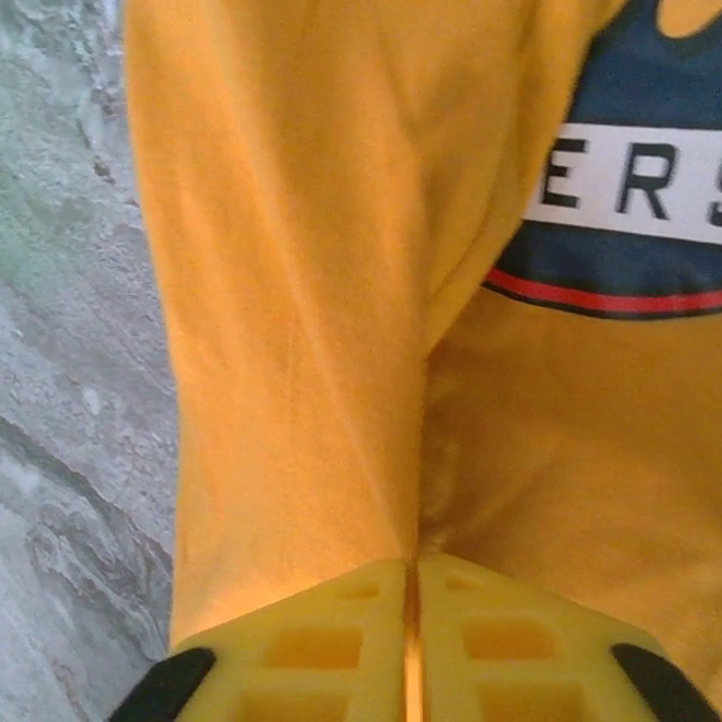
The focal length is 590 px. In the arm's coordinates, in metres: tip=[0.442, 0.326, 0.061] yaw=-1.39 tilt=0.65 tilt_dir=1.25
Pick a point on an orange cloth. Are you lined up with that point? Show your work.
Orange cloth: at (301, 301)
Spot straight below the gripper: (502, 513)
Gap right in the image: about -0.036 m
Gap up in the image: about 0.044 m
Image right, in the arm's axes = (cos(yaw), sin(yaw)) = (cos(-1.39), sin(-1.39)) = (0.180, -0.984)
Image up, in the arm's axes = (-sin(yaw), cos(yaw)) = (0.984, 0.180)
Move = gap right * image right + gap up * image up = -0.036 * (0.180, -0.984) + 0.044 * (0.984, 0.180) = (0.037, 0.043) m
Goal = tip + move = (0.442, 0.326) + (0.037, 0.043) = (0.479, 0.369) m
Length of the move = sqrt(0.037^2 + 0.043^2) = 0.057 m
Lined up (within 0.02 m)? 0.057 >= 0.02, so no
